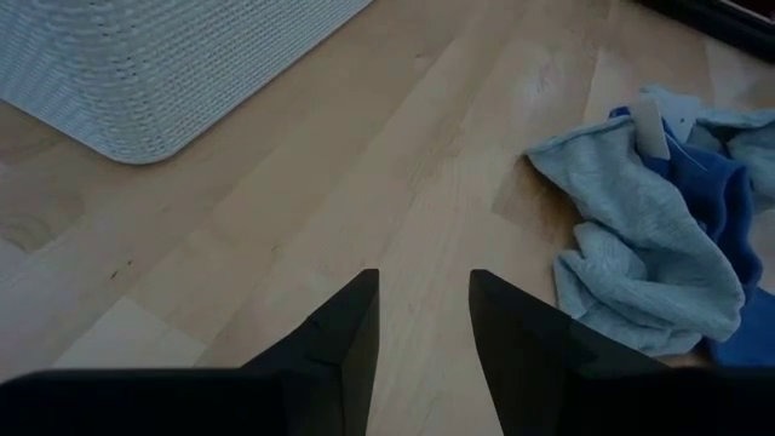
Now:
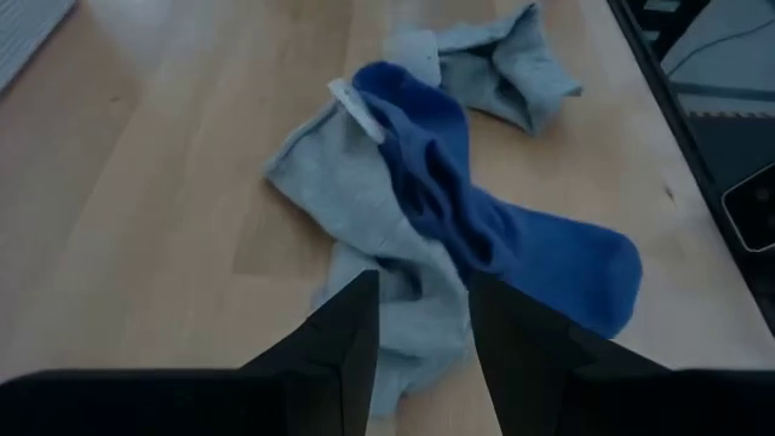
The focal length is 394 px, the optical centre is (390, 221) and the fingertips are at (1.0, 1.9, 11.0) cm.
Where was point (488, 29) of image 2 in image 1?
[743, 117]
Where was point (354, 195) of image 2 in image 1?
[635, 189]
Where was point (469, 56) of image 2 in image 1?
[708, 133]
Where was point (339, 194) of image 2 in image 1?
[613, 185]
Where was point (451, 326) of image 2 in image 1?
[716, 309]
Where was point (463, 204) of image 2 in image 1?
[742, 226]
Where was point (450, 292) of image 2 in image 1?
[722, 283]
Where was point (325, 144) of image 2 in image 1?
[604, 146]
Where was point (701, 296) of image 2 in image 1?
out of view
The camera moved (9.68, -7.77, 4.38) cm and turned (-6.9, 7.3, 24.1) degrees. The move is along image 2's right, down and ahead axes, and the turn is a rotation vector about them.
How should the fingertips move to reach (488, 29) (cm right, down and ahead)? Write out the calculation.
Same point in image 1: (743, 117)
Lens distortion: small
Without the rotation = (743, 117) rotated by (6.9, -7.3, -24.1) degrees = (602, -45)
Disparity in x = 602 − 488 = 114 px
Pixels from centre = 602 − 390 = 212 px
Depth = (focal length × move right − pixels from centre × move ahead) ÷ disparity = (394 × 9.68 − 212 × 4.38) ÷ 114 = (3813.92 − 928.56) ÷ 114 = 2885.36 ÷ 114 = 25.3 cm
Right of the camera ≈ 6.4 cm
Down from the camera ≈ -12.5 cm
From the fingertips = (right, down, depth) − fingertips = (6.4, -12.5, 25.3) − (1.0, 1.9, 11.0) = (5.4, -14.4, 14.3) cm
Between the fingers? no
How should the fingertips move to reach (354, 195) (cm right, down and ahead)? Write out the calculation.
Same point in image 1: (635, 189)
Lens distortion: small
Without the rotation = (635, 189) rotated by (6.9, -7.3, -24.1) degrees = (536, 61)
Disparity in x = 536 − 354 = 182 px
Pixels from centre = 536 − 390 = 146 px
Depth = (focal length × move right − pixels from centre × move ahead) ÷ disparity = (394 × 9.68 − 146 × 4.38) ÷ 182 = (3813.92 − 639.48) ÷ 182 = 3174.44 ÷ 182 = 17.4 cm
Right of the camera = (x − centre x) × depth ÷ focal length = (354 − 390) × 17.4 ÷ 394 = -1.6 cm
Down from the camera = (y − centre y) × depth ÷ focal length = (195 − 221) × 17.4 ÷ 394 = -1.1 cm
From the fingertips = (right, down, depth) − fingertips = (-1.6, -1.1, 17.4) − (1.0, 1.9, 11.0) = (-2.6, -3.0, 6.4) cm
Between the fingers? no
